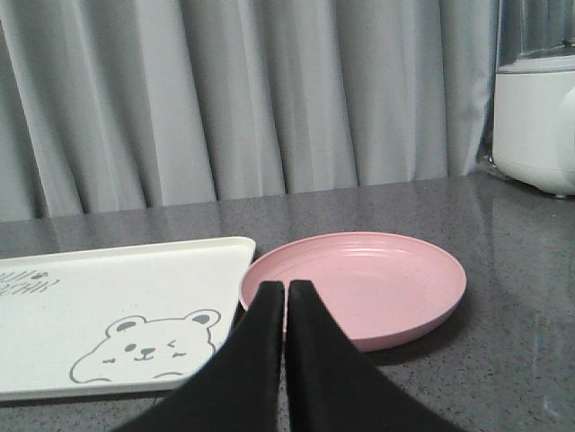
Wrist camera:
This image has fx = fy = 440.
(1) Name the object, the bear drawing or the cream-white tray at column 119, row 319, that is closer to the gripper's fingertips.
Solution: bear drawing
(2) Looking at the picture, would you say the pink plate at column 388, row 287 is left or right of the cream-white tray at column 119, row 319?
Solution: right
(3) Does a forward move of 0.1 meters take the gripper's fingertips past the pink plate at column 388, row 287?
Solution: No.
